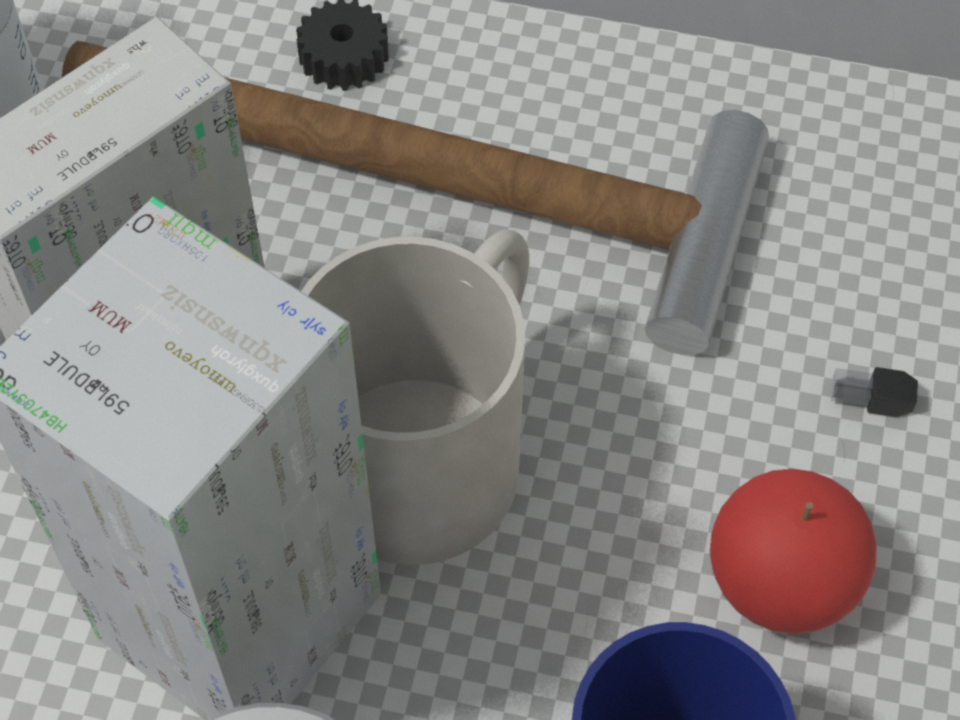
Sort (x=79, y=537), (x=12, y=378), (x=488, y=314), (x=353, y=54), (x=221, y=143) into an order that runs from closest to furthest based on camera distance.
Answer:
(x=12, y=378), (x=79, y=537), (x=221, y=143), (x=488, y=314), (x=353, y=54)

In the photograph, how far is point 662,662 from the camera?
594 mm

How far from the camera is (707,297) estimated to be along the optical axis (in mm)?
712

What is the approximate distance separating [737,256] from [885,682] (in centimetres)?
19.4

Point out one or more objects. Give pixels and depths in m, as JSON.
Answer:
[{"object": "box", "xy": [196, 462], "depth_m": 0.478}, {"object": "mug", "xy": [433, 377], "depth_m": 0.712}]

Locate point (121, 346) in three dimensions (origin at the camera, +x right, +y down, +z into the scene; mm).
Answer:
(-101, -4, 497)

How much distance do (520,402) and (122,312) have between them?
0.177m

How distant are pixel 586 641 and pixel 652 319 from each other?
0.134m

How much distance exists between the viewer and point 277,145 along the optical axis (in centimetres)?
76.5

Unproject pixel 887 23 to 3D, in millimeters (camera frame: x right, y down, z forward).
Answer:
(255, -211, 1105)

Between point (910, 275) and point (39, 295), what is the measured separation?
1.204 feet

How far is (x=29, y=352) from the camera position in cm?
49.6

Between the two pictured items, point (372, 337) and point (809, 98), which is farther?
point (809, 98)

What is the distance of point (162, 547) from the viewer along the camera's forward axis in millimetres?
496

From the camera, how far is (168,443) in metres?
0.481

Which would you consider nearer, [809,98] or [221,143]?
[221,143]

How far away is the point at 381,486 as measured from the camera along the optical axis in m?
0.622

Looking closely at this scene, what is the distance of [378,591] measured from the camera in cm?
66.6
